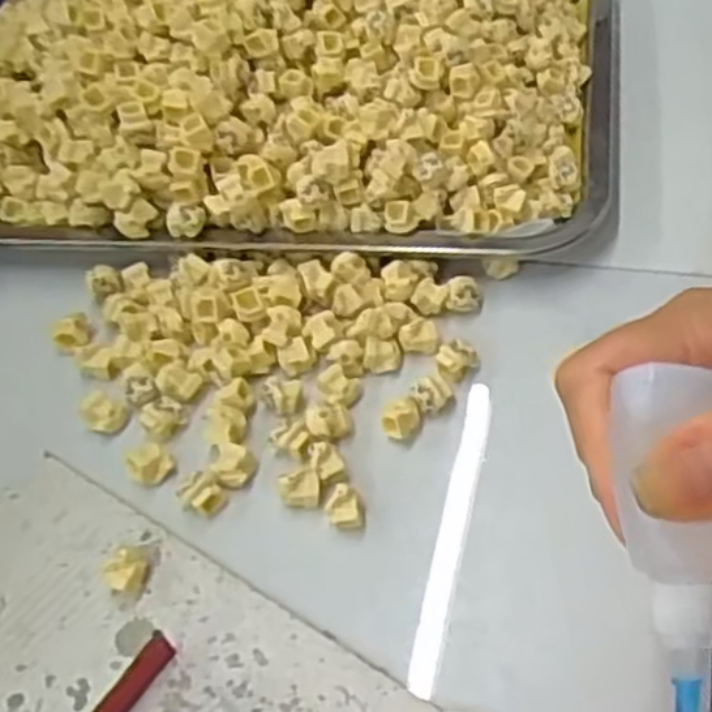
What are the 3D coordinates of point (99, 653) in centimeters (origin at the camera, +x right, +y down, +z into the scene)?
(-8.4, 10.2, 34.4)

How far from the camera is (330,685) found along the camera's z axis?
318 mm

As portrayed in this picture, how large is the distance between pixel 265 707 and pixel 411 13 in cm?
31.8

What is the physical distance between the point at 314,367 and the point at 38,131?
175 millimetres

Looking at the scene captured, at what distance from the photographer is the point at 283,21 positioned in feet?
1.53

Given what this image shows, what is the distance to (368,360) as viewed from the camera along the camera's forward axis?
0.40 metres

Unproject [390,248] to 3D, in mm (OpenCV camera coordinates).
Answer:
(17, -47, 416)

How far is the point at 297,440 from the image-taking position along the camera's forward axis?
376mm

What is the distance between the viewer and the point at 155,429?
1.296 feet

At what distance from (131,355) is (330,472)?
108 mm

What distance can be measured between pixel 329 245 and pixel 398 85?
81 mm

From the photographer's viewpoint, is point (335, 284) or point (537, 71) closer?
point (335, 284)

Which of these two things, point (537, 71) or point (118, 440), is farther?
point (537, 71)

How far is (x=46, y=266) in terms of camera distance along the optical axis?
0.47 metres

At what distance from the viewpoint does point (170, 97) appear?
0.45 metres

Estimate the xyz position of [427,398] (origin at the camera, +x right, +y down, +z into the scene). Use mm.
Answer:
(29, 17, 377)

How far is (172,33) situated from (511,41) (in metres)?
0.16

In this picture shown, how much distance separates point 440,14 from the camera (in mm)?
457

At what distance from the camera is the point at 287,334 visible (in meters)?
0.40

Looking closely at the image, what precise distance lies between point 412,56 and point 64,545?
259 mm
